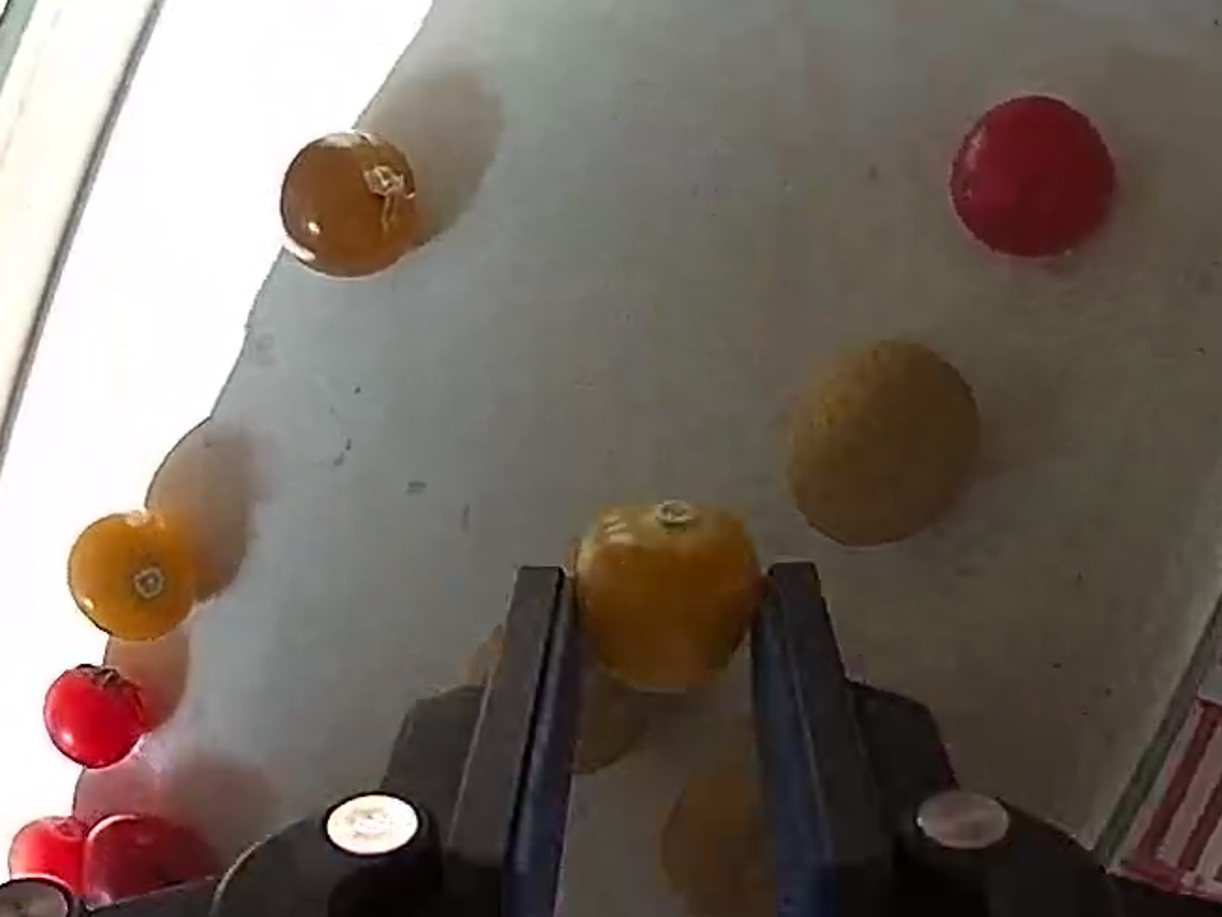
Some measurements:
Splitting the image with a vertical line between the red tomato seen at (1035,164) and the yellow tomato seen at (660,578), is the yellow tomato seen at (660,578) in the left or right part?
left
If the photo were read like a map with north at the top, which of the red tomato seen at (1035,164) or the yellow tomato seen at (660,578) would be further south?
the yellow tomato
If something is placed just left of the red tomato seen at (1035,164) in the picture, is it on the side of the red tomato seen at (1035,164) that faces the yellow tomato seen at (660,578)?
yes
